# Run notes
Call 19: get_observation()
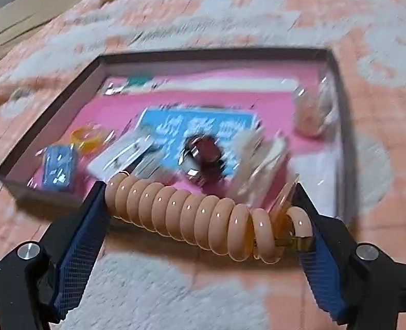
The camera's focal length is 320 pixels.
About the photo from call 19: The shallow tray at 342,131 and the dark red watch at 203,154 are 126 millimetres apart.
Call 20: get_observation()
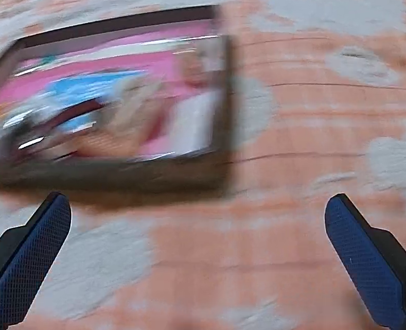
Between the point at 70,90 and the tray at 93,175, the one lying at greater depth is the point at 70,90.
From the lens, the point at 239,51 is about 320 millimetres away.
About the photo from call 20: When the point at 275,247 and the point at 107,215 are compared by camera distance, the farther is the point at 107,215.
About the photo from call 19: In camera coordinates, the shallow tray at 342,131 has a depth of 243 millimetres.
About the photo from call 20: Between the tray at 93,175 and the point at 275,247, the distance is 132 millimetres.
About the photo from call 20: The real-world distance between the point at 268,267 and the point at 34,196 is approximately 195 millimetres.
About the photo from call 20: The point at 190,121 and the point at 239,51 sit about 129 millimetres from each other.
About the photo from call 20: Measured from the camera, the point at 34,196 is 244 millimetres away.
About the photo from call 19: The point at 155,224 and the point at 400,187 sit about 201 millimetres from each other.
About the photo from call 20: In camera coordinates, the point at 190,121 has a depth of 238 millimetres.
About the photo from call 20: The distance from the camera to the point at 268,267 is 180 millimetres.
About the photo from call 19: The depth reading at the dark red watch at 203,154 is 196 millimetres.
